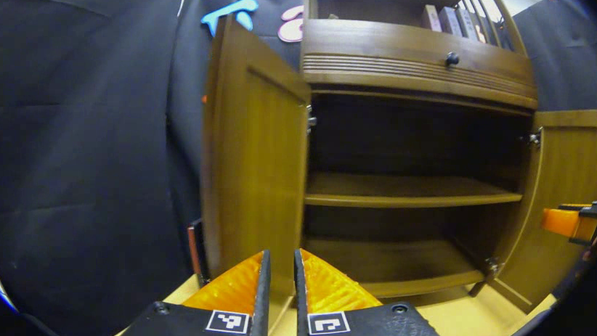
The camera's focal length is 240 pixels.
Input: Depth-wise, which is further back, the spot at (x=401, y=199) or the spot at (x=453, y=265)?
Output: spot at (x=453, y=265)
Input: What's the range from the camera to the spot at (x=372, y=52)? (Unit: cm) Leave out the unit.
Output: 33.1
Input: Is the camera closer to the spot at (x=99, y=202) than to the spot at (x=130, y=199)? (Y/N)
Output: Y
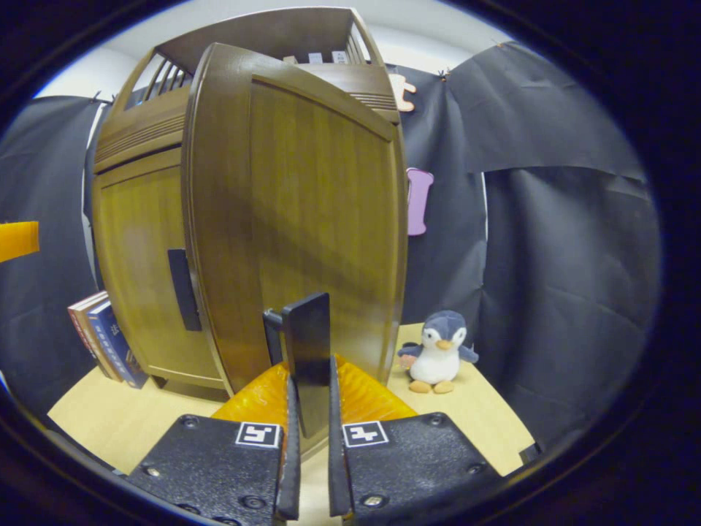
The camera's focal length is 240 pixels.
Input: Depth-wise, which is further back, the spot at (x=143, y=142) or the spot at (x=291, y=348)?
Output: spot at (x=143, y=142)
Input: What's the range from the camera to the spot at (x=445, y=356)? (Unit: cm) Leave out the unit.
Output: 47.1
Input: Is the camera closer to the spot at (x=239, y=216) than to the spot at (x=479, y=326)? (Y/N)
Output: Y
